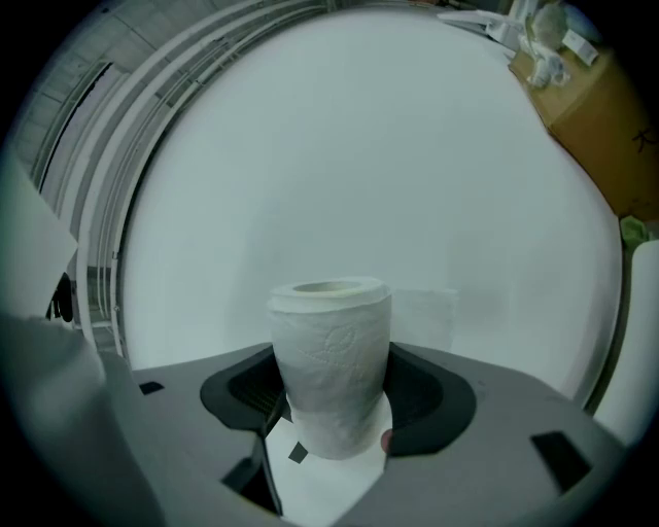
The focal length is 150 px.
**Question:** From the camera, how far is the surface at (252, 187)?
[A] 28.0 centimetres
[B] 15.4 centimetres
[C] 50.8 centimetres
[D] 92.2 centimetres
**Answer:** [A]

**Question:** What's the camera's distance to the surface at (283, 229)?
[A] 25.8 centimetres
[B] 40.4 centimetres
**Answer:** [A]

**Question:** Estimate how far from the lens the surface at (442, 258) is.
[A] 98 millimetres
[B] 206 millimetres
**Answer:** [B]

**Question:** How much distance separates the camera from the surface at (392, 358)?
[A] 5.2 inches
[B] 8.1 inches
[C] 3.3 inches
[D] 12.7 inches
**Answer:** [C]

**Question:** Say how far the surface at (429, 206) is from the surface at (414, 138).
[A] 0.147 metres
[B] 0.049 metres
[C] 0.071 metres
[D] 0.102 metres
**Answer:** [A]

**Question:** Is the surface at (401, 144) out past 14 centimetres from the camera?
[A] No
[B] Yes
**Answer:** [B]

